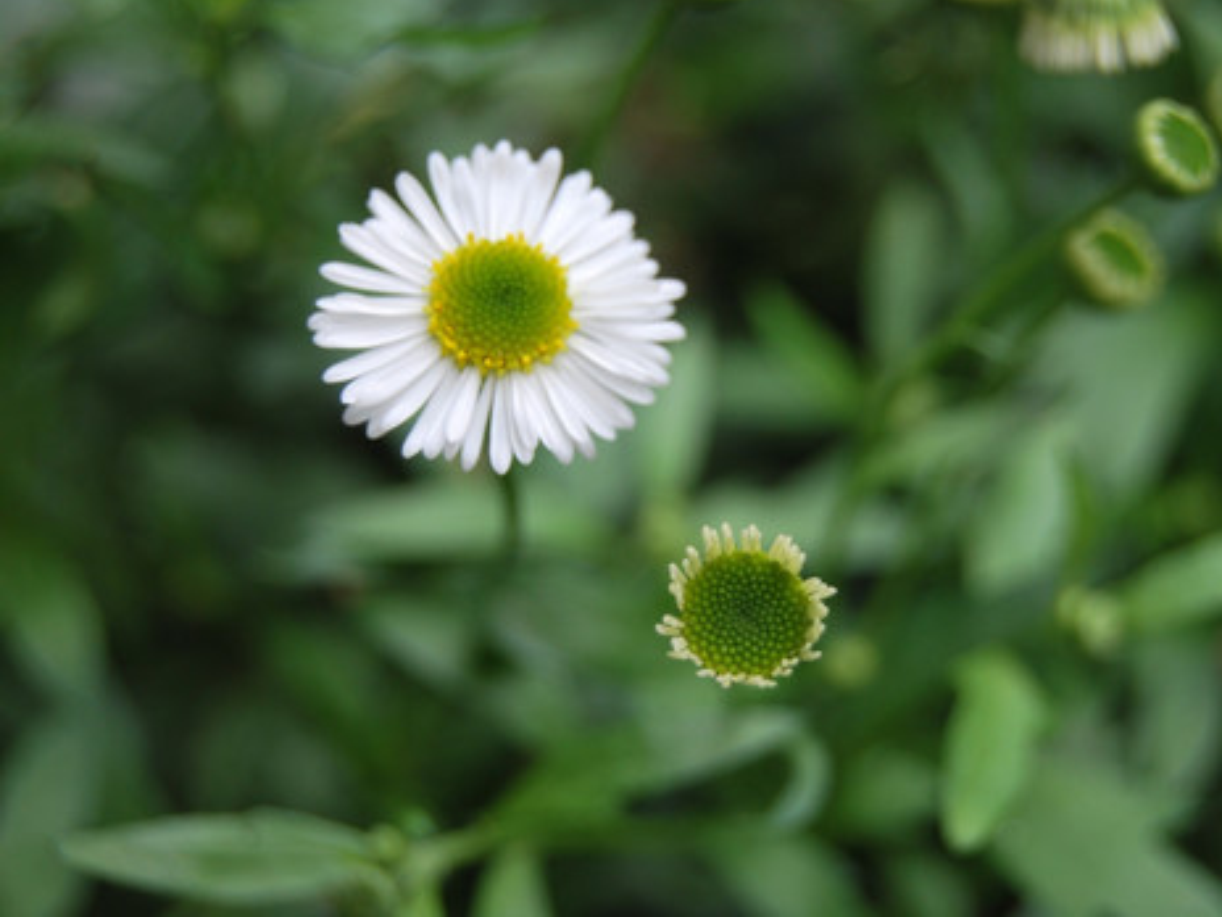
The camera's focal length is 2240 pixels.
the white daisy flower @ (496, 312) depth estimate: 0.12 m
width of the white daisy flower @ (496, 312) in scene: 0.02 m
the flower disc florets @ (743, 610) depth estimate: 0.11 m
